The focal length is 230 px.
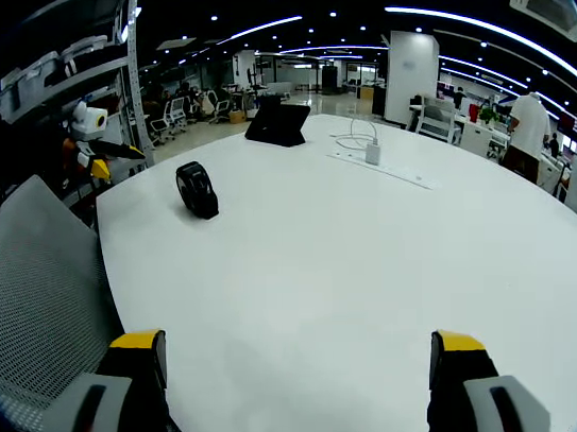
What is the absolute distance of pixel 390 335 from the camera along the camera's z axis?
0.620ft

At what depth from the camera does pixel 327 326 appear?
0.207m

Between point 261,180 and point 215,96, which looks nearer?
point 261,180

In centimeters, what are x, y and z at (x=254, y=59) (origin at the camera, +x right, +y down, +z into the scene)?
(-99.9, -461.0, 543.6)

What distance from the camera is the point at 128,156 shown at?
15.38 inches

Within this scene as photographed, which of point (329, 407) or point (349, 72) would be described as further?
point (349, 72)

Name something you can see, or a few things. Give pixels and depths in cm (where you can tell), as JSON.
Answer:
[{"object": "tape measure", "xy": [198, 190], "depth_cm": 35.0}, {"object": "mesh chair", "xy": [32, 308]}]

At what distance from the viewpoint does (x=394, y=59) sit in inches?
169.61

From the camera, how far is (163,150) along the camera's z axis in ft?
11.605

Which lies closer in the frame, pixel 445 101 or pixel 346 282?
pixel 346 282

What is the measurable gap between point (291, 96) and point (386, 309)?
6.188 metres

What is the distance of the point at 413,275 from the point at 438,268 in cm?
4.7

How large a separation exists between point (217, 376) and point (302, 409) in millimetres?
83

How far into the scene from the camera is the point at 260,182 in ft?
1.568

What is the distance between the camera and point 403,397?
0.434 feet

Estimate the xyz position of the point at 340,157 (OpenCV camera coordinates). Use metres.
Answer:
(0.140, -0.160, 0.588)

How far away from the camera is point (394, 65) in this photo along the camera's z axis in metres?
4.385

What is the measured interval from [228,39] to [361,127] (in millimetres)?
6601
